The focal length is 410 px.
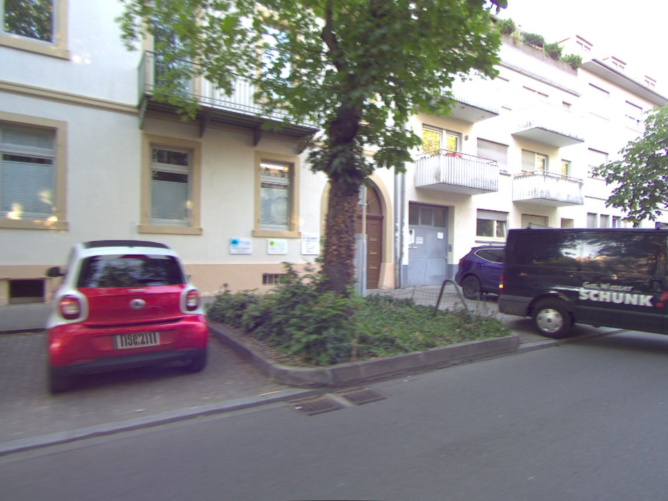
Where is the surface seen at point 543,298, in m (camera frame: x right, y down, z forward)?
(4.01, 0.88, 7.81)

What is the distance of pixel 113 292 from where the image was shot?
14.5 ft

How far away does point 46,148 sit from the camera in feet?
29.6

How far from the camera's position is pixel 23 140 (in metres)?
8.85

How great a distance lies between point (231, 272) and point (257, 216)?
1.71 m

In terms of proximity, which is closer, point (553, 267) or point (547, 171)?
point (553, 267)

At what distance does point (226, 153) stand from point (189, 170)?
1.07 metres

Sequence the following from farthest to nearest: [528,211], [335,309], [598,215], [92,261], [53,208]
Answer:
1. [598,215]
2. [528,211]
3. [53,208]
4. [335,309]
5. [92,261]

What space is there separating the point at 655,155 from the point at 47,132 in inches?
674

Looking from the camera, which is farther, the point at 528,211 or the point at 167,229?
the point at 528,211

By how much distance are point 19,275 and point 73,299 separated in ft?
18.6

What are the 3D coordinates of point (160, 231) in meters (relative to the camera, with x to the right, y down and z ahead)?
(-4.21, -0.45, 10.08)

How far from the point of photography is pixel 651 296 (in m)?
6.57

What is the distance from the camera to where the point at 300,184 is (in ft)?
39.8

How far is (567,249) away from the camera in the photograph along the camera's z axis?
7.38 metres

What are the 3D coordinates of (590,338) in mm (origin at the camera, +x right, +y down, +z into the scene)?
(4750, 1560, 7519)

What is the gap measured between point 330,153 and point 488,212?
42.7 ft

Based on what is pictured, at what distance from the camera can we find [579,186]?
18.5 meters

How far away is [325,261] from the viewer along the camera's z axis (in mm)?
5900

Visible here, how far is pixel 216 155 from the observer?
35.4 ft

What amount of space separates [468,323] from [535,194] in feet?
39.2

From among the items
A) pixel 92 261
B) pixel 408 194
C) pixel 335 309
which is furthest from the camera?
pixel 408 194

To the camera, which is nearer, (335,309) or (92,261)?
(92,261)
